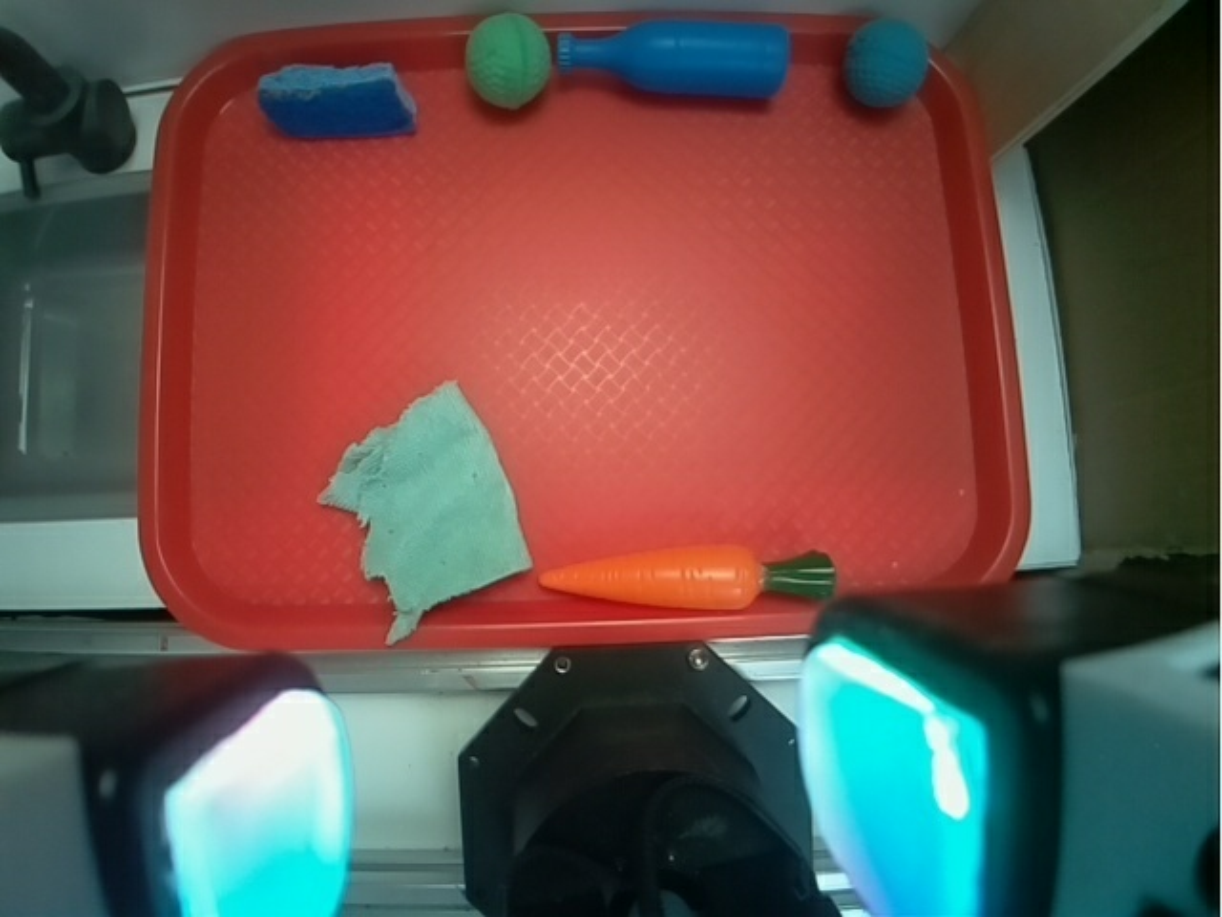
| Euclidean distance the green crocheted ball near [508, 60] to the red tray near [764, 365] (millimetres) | 185 |
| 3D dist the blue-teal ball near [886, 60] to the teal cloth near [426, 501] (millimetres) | 298 |
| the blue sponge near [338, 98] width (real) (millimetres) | 32 |
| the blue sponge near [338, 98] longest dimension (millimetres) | 74 |
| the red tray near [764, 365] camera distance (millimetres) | 303 |
